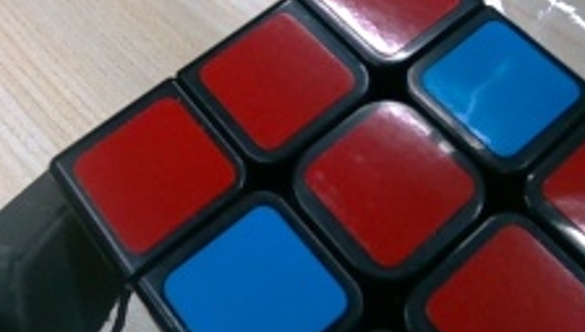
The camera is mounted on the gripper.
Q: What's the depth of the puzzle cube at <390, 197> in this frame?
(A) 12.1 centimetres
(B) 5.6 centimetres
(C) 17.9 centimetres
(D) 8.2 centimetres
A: (B)
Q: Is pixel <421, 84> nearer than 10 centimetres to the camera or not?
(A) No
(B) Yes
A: (B)
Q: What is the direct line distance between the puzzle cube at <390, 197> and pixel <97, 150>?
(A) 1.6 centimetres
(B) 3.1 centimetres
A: (B)
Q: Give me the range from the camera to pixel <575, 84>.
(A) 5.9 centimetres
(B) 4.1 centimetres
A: (A)
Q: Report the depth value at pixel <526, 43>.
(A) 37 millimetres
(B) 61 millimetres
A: (B)
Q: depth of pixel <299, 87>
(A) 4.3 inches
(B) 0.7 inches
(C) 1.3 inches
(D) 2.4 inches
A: (D)
